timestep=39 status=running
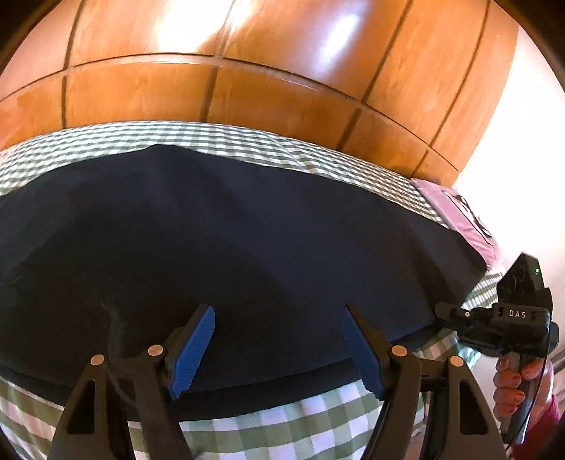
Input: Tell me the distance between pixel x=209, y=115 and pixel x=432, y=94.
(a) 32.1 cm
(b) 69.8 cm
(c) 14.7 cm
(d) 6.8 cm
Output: (b)
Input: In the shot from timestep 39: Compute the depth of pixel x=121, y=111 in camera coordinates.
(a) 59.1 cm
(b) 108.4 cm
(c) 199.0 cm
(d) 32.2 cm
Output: (d)
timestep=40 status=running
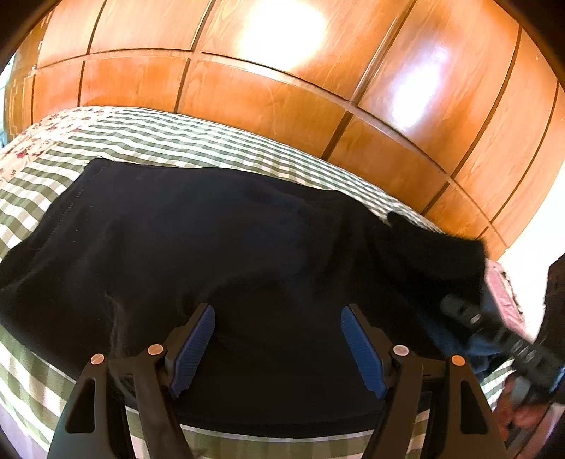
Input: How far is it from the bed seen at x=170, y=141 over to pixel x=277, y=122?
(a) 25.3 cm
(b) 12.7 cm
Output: (a)
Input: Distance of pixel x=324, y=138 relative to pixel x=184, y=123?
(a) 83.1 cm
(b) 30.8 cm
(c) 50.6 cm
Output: (b)
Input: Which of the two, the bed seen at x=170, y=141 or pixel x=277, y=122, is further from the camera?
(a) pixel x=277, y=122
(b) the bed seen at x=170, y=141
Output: (a)
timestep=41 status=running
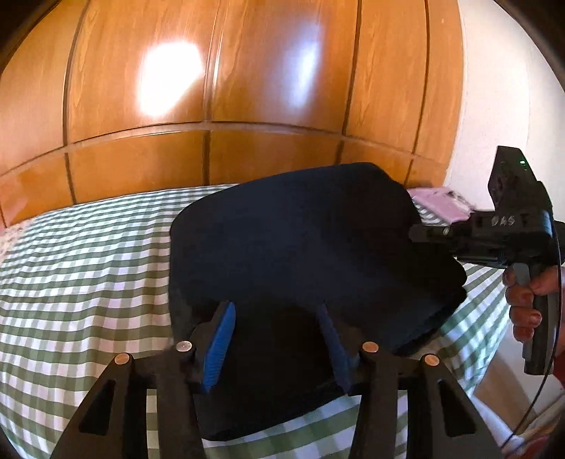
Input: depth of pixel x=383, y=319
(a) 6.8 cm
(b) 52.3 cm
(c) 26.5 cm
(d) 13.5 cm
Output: (d)
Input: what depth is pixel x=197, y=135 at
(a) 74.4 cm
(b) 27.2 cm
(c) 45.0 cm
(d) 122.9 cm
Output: (c)
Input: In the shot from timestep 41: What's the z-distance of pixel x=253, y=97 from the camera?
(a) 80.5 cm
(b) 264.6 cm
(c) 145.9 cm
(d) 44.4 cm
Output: (d)
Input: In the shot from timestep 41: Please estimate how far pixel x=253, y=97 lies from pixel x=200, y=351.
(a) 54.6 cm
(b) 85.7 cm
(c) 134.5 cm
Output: (a)
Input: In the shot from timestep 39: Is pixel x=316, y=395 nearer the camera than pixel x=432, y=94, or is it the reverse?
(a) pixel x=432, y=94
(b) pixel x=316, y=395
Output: (b)
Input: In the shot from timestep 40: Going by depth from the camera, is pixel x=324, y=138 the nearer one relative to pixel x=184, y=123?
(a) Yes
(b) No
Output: (b)
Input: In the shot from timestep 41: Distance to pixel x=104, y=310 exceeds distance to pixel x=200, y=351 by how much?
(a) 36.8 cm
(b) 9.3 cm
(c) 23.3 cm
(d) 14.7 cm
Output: (b)
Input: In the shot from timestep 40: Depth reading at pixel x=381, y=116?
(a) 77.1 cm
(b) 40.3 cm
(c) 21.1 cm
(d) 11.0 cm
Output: (b)
